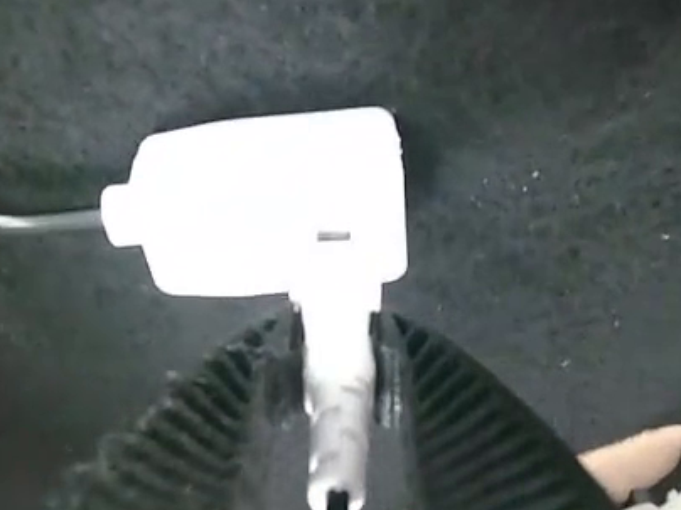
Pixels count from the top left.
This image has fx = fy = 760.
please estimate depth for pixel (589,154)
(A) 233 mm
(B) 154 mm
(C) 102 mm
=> (B)
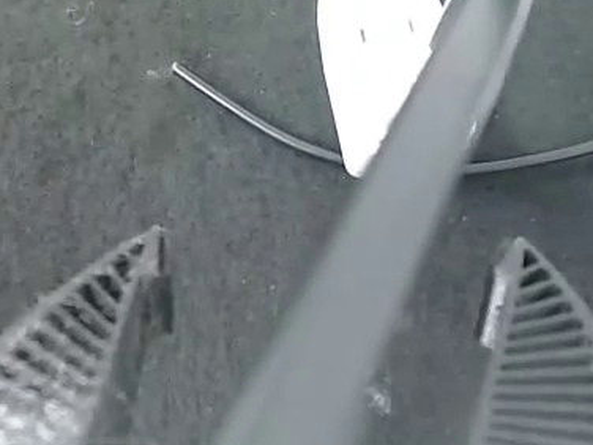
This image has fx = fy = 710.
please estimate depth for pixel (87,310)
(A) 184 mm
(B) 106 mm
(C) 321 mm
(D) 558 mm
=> (B)
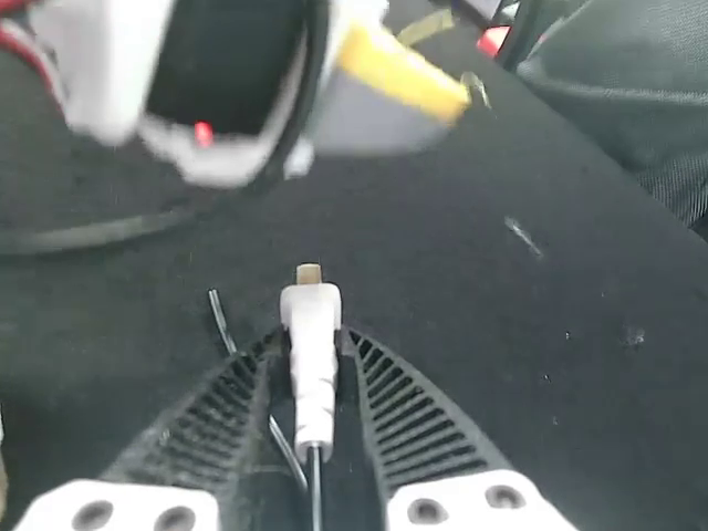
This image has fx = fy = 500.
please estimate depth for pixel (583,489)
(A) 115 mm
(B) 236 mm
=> (B)
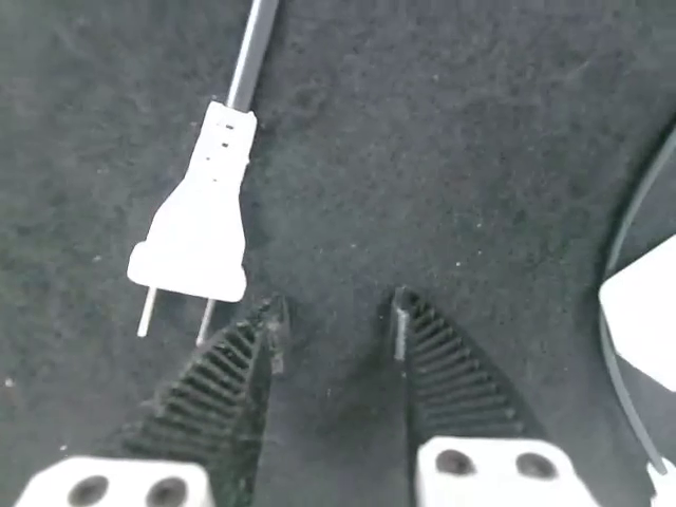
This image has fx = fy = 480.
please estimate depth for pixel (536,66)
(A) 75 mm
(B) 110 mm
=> (B)
